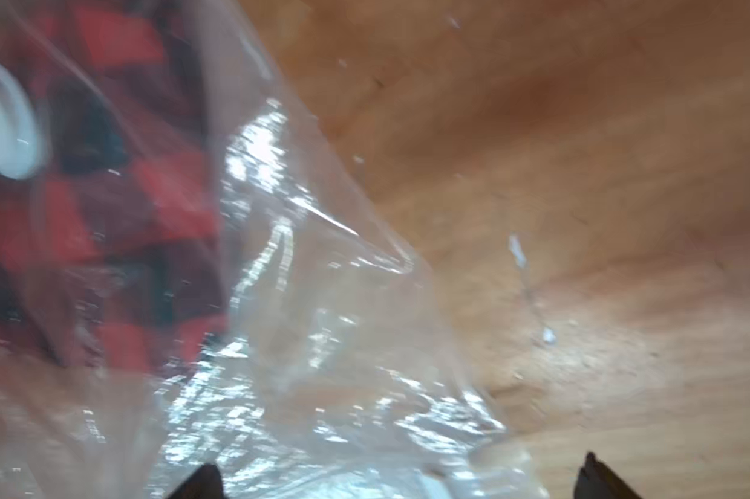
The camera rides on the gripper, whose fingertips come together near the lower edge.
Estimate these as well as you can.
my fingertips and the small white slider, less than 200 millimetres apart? yep
